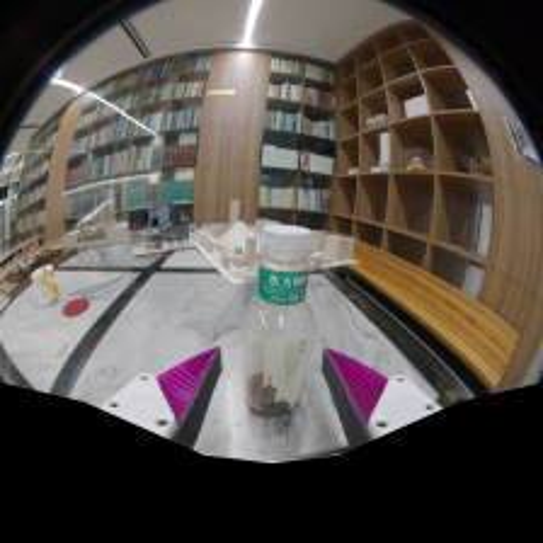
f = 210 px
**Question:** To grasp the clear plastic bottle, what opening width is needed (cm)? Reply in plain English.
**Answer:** In reality, the clear plastic bottle is 5.7 cm wide.

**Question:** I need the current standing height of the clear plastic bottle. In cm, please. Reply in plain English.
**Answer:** The clear plastic bottle rises 20.5 cm from the table.

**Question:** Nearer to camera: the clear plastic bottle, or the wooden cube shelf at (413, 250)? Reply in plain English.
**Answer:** Depth-wise, of the clear plastic bottle and the wooden cube shelf at (413, 250), the nearer is the clear plastic bottle.

